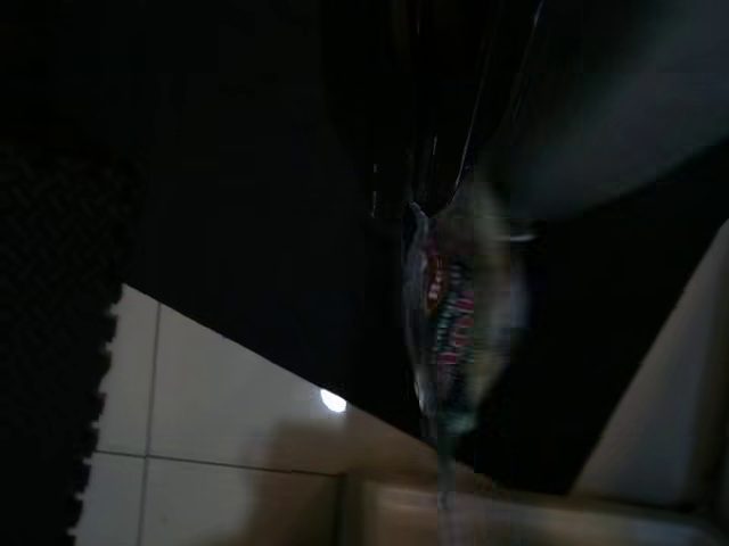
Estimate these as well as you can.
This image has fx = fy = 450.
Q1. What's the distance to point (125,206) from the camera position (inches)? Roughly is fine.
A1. 25 inches from the camera.

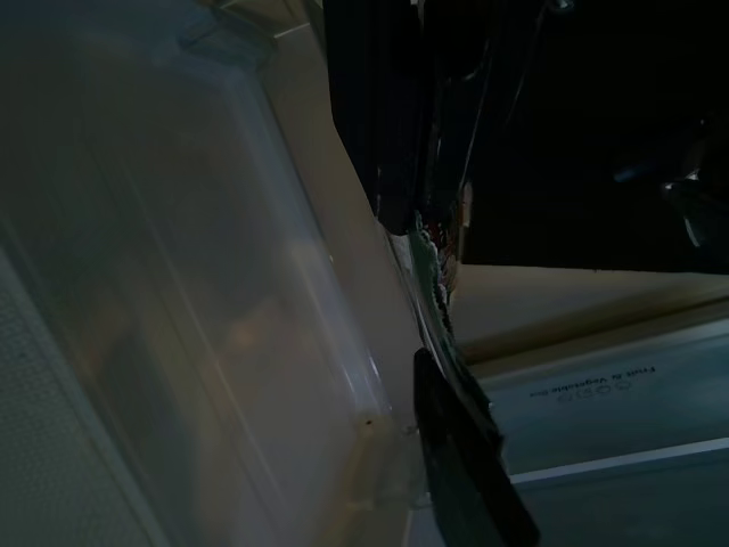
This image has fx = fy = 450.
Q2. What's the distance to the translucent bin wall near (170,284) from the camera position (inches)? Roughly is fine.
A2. 12 inches from the camera.

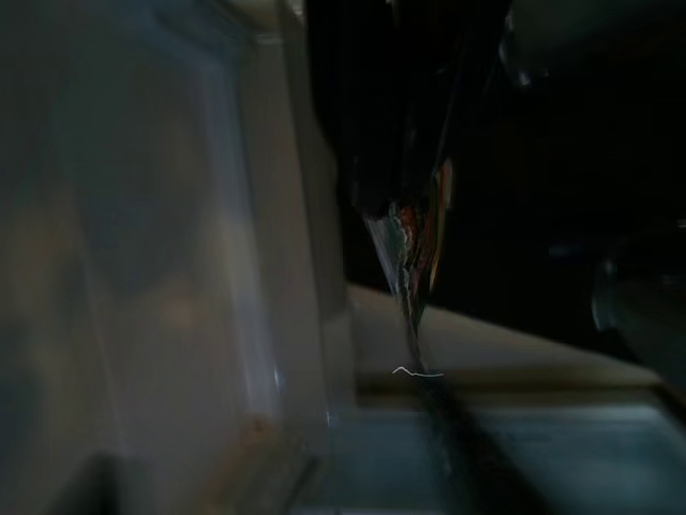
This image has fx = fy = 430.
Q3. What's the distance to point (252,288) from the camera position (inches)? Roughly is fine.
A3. 17 inches from the camera.

